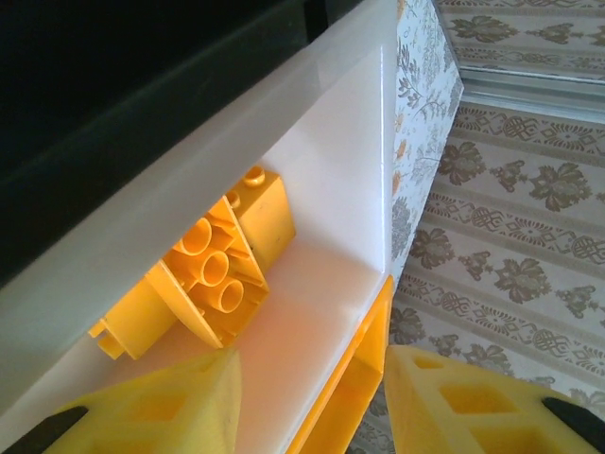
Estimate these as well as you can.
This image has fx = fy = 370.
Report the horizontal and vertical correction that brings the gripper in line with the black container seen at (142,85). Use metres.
left 0.022, then up 0.068
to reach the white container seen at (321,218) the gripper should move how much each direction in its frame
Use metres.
right 0.005, then up 0.006, then forward 0.075
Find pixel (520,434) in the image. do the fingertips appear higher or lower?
higher
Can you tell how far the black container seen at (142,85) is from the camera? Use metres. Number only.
0.045
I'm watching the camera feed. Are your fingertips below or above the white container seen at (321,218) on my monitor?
below
